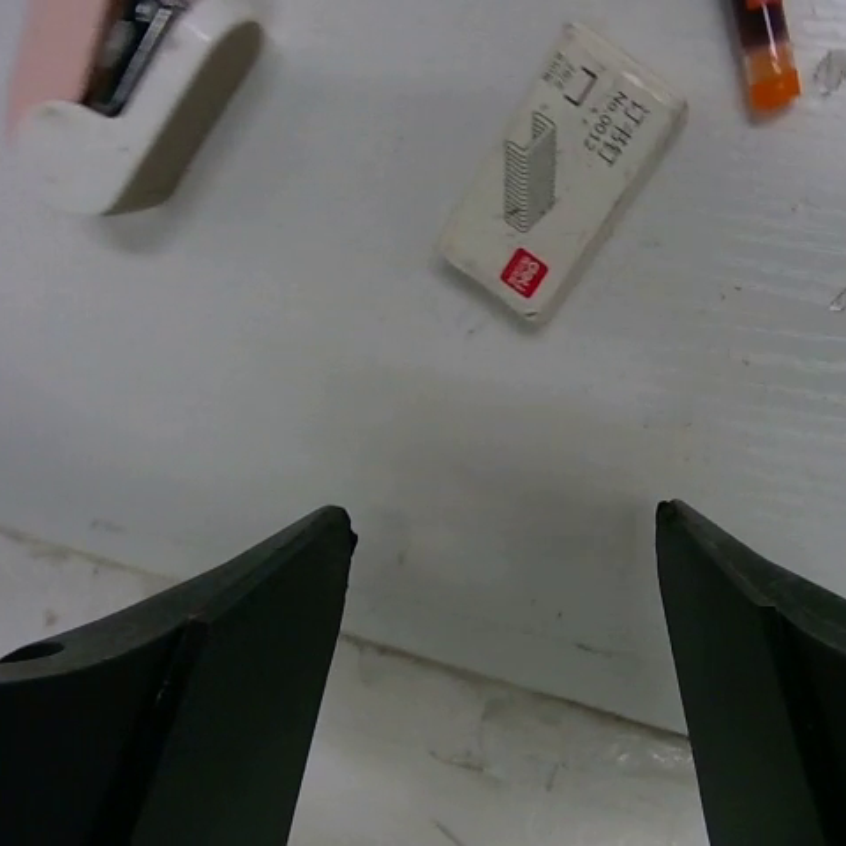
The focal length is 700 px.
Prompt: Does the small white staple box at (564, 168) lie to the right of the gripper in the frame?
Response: yes

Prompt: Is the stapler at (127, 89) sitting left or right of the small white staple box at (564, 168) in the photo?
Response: left

